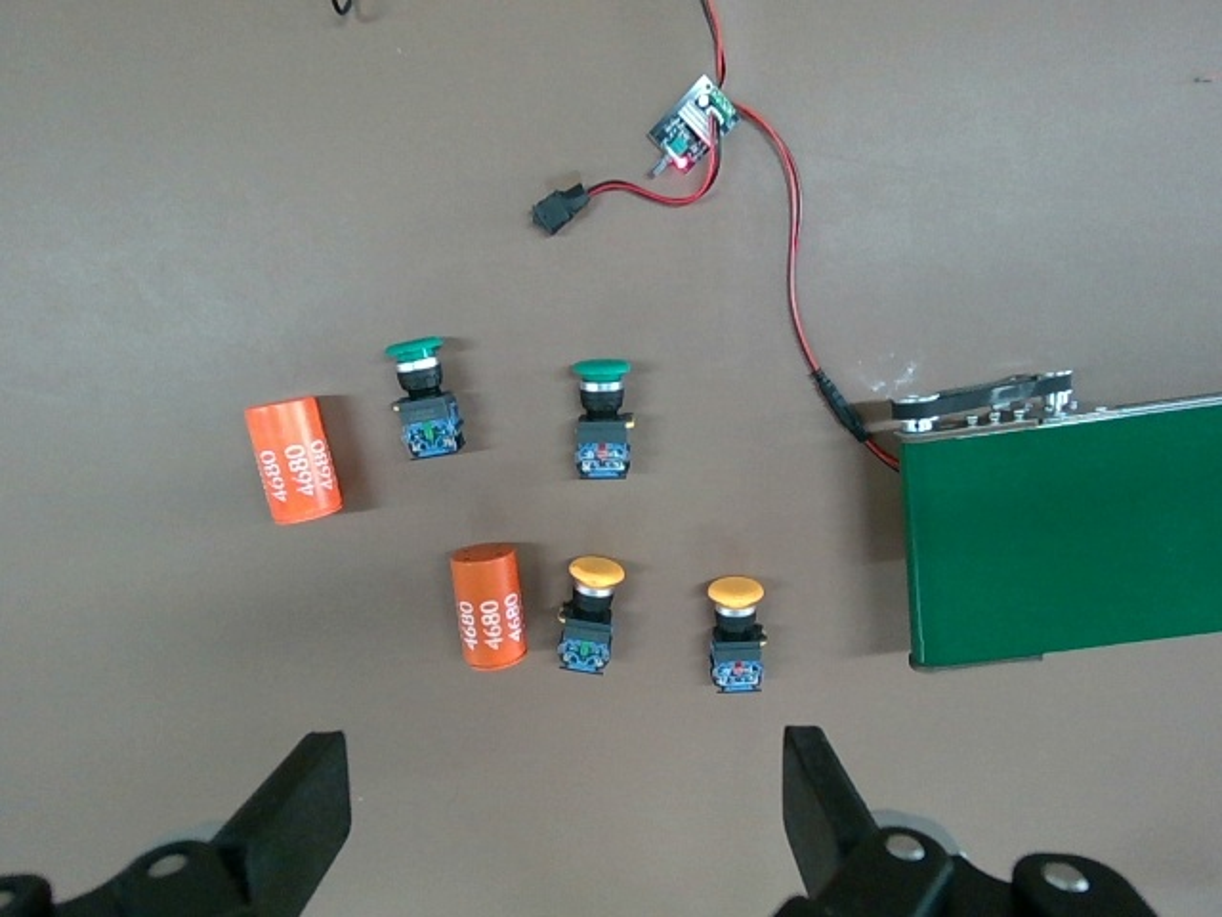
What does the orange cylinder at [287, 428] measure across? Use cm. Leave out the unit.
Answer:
4.6
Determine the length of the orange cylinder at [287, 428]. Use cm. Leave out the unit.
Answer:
7.9
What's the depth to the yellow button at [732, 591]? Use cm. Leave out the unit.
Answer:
51.7
